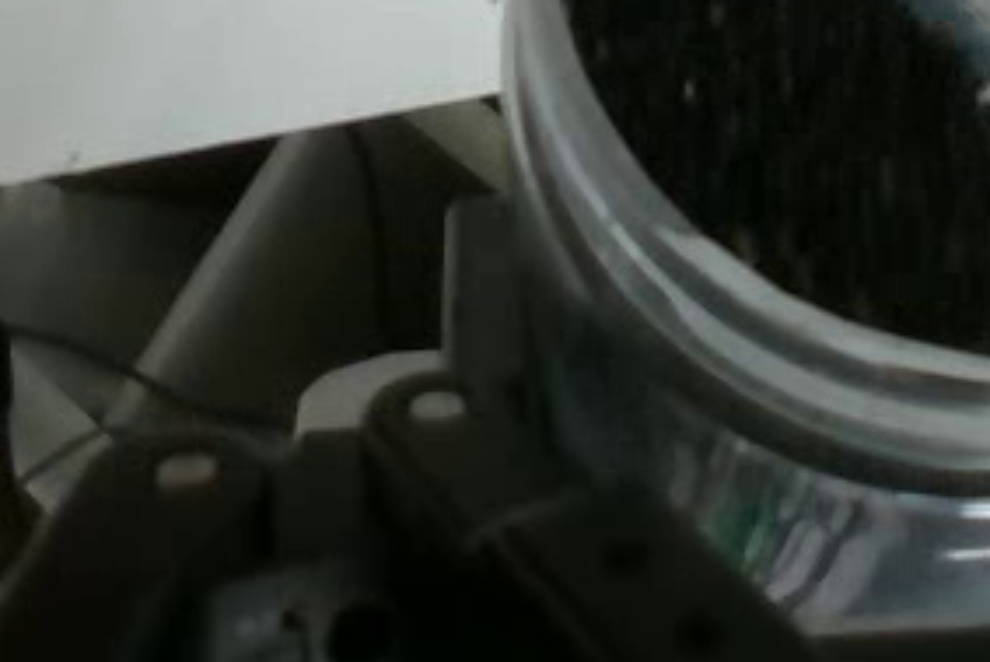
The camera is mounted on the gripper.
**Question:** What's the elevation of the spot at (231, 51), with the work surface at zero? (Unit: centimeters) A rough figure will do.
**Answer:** roughly 0 centimeters

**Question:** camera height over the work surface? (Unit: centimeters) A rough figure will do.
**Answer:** roughly 23 centimeters

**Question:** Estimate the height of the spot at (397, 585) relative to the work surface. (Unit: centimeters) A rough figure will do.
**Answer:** roughly 20 centimeters

